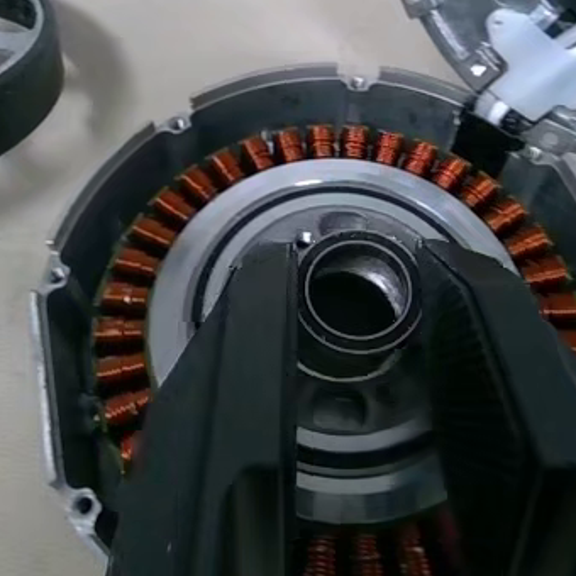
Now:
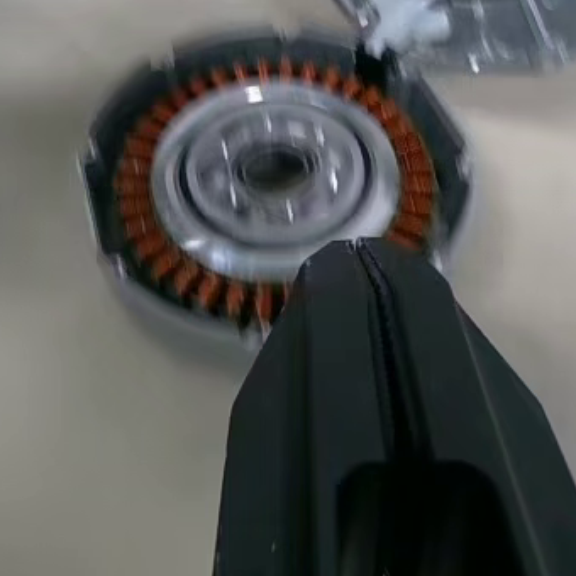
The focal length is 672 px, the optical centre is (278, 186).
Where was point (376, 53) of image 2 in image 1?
[493, 115]
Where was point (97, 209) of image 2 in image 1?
[61, 374]
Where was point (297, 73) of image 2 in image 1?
[371, 142]
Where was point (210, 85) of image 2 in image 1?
[244, 161]
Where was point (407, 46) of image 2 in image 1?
[544, 110]
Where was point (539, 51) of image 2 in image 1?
out of view
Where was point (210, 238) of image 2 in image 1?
hidden
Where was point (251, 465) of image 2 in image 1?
on the gripper
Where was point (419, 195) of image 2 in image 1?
hidden
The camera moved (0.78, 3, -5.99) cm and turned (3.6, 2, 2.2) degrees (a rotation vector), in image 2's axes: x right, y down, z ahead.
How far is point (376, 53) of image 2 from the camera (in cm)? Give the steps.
Match in image 1: (493, 115)
Lens distortion: small
With the camera's turn undone = (493, 115) rotated by (-3.6, -2, -2.2) degrees = (464, 150)
Shift in y = 150 - 53 = 97 px
Pixels from centre = 150 - 186 = -36 px
Depth = (focal length * move down - pixels from centre * move ahead) / shift = (672 * 3 - (-36) * (-5.99)) / 97 = (2016 - 215.64) / 97 = 1800.36 / 97 = 18.6 cm
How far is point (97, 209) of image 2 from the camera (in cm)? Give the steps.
Match in image 1: (61, 374)
Lens distortion: small
With the camera's turn undone = (61, 374) rotated by (-3.6, -2, -2.2) degrees = (39, 432)
Shift in y = 432 - 209 = 223 px
Pixels from centre = 432 - 186 = 246 px
Depth = (focal length * move down - pixels from centre * move ahead) / shift = (672 * 3 - 246 * (-5.99)) / 223 = (2016 - (-1473.54)) / 223 = 3489.54 / 223 = 15.6 cm
